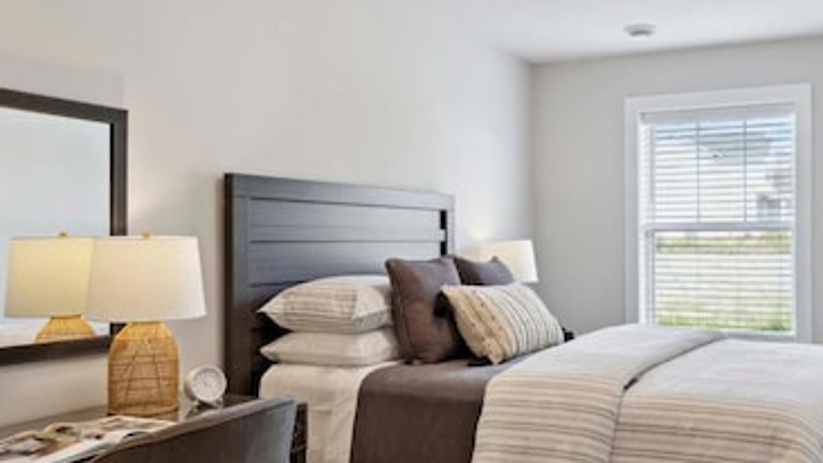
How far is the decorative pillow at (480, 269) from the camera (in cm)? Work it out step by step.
Edge pixels: (456, 271), (511, 272)
Real size ≈ 25.2 cm
Size in the image = √((511 − 456)² + (272 − 271)²) = 55 px
Focal length ≈ 840 px
Depth = focal length × real size / size in the image = 840 × 25.2 / 55 = 384.9 cm
